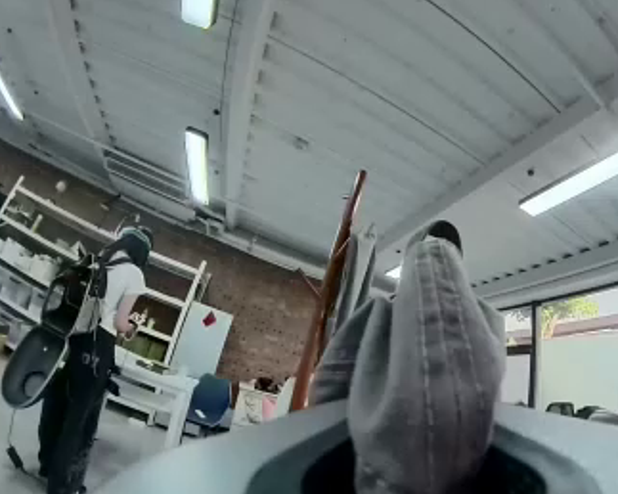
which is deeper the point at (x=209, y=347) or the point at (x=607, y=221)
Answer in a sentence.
The point at (x=209, y=347) is further.
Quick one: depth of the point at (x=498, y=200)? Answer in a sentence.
It's 2.33 metres away.
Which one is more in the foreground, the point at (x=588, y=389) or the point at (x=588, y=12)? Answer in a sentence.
Pretty sure it's the point at (x=588, y=12).
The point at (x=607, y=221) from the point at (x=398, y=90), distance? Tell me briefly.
~2.53 metres
